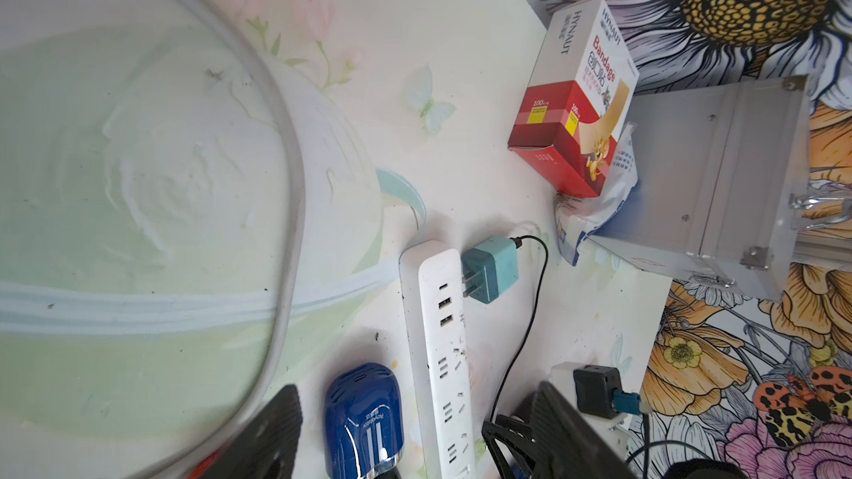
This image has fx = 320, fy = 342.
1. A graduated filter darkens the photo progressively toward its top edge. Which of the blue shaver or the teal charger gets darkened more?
the teal charger
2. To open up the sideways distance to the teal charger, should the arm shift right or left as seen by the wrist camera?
left
